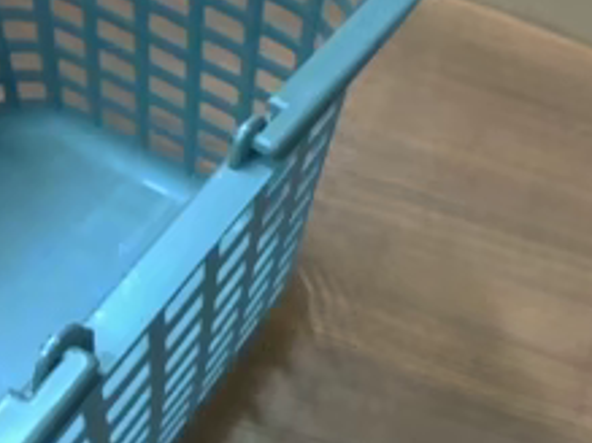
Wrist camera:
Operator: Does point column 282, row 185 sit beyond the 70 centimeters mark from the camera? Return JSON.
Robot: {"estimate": false}
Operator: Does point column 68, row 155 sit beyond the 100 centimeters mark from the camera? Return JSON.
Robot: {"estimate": false}
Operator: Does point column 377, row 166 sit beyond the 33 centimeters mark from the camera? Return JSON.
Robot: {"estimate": true}
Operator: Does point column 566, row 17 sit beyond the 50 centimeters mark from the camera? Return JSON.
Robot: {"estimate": true}
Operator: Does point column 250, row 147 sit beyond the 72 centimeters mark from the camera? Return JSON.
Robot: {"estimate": false}
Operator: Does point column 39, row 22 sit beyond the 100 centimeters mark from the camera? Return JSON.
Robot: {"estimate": false}
